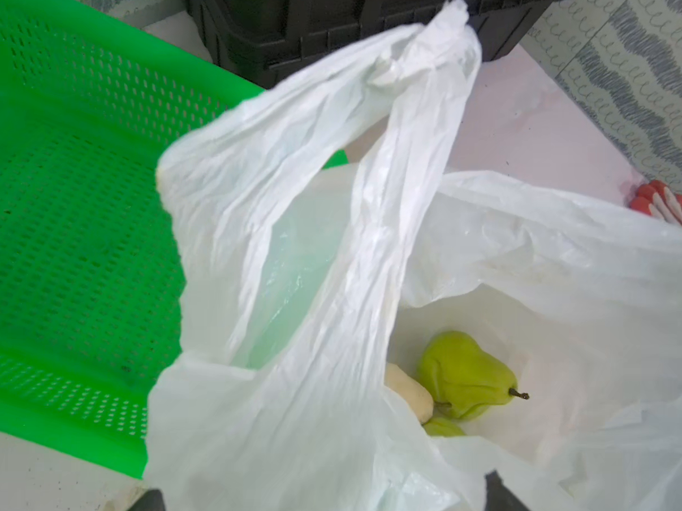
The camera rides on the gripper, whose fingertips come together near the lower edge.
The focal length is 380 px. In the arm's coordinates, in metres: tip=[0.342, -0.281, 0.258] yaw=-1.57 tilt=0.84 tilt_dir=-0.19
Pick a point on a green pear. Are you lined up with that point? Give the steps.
Green pear: pixel (460, 376)
Going straight down, the gripper lands at: (266, 464)
Error right in the image ≈ 0.164 m
Error up in the image ≈ 0.067 m
Image right, in the arm's axes = (cos(yaw), sin(yaw)) = (cos(-1.57), sin(-1.57)) = (0.001, -1.000)
Image up, in the arm's axes = (-sin(yaw), cos(yaw)) = (1.000, 0.001)
Move = error right × image right + error up × image up = 0.164 × (0.001, -1.000) + 0.067 × (1.000, 0.001) = (0.067, -0.164) m
Goal = tip + move = (0.342, -0.281) + (0.067, -0.164) = (0.409, -0.445) m
Distance to move = √(0.067² + (-0.164)²) = 0.177 m
Lined up (within 0.02 m)? 0.177 ≥ 0.02, so no
